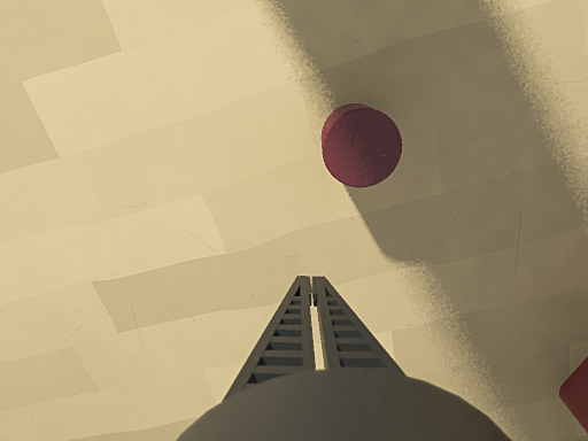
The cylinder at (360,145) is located 6.9 centimetres from the end effector's fingertips.
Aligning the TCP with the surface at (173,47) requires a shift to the left.
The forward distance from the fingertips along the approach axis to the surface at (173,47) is 8.2 centimetres.
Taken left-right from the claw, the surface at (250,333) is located 3.8 centimetres left.
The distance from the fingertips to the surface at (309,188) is 9.2 centimetres.
